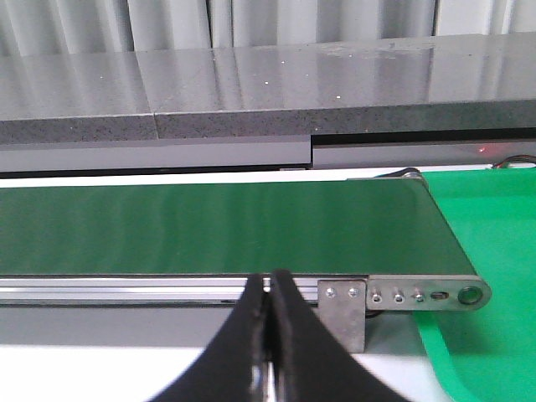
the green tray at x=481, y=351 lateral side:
right
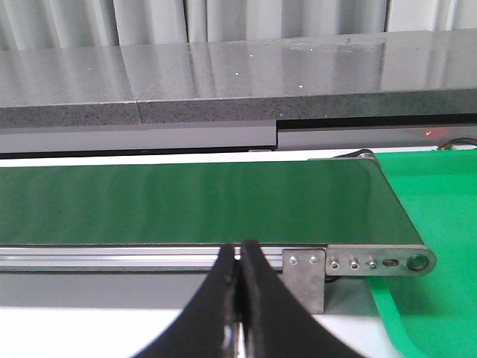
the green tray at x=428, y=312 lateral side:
right
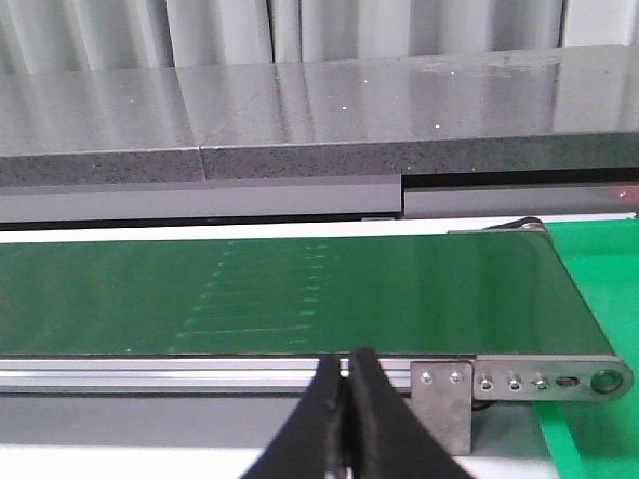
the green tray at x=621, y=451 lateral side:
right
